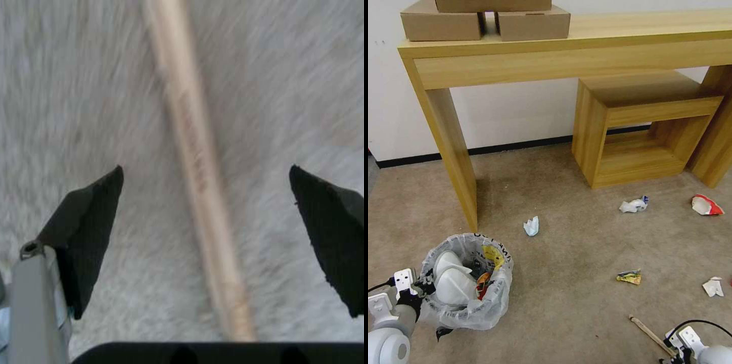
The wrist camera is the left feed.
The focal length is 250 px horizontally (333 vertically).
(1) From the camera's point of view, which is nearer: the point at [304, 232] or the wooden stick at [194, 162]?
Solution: the wooden stick at [194, 162]
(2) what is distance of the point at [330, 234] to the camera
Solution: 9.9 cm
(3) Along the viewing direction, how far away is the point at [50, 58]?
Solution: 11.2 cm
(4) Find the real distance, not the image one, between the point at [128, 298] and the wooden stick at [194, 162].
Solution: 7.1 cm
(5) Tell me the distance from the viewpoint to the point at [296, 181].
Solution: 12.1 cm
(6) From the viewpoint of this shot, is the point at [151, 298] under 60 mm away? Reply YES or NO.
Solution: NO
